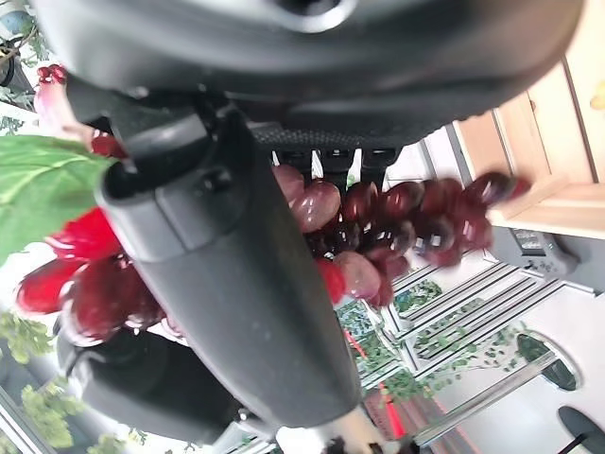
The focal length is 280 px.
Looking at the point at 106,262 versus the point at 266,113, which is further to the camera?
the point at 106,262

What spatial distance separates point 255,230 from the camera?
61 mm

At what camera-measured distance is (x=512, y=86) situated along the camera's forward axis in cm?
6.0

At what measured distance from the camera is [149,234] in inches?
2.18

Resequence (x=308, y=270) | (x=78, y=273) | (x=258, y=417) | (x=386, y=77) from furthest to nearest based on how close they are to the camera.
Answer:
(x=258, y=417) > (x=78, y=273) > (x=308, y=270) > (x=386, y=77)

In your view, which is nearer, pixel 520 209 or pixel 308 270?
pixel 308 270

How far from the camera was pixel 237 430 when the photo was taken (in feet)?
0.56

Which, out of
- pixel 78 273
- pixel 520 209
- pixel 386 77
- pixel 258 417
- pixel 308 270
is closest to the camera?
pixel 386 77

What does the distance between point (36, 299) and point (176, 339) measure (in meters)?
0.07

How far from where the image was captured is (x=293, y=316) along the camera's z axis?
0.07 m

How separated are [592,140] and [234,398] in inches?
20.51

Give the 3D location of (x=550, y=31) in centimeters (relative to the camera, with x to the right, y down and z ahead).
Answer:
(4.5, -3.6, 4.9)

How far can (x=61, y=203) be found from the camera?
9.4cm

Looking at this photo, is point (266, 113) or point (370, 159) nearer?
point (266, 113)

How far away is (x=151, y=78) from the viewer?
5.0 centimetres

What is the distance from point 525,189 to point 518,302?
112.8 centimetres

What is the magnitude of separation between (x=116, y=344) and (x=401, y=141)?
0.499ft

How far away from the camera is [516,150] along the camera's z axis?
433mm

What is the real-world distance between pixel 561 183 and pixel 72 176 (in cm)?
59.3

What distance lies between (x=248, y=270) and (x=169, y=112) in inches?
1.36

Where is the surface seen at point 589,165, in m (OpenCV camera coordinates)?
(0.403, -0.099, 0.388)

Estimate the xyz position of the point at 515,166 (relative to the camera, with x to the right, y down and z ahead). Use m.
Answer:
(0.336, -0.107, 0.440)

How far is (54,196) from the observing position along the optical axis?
0.09m
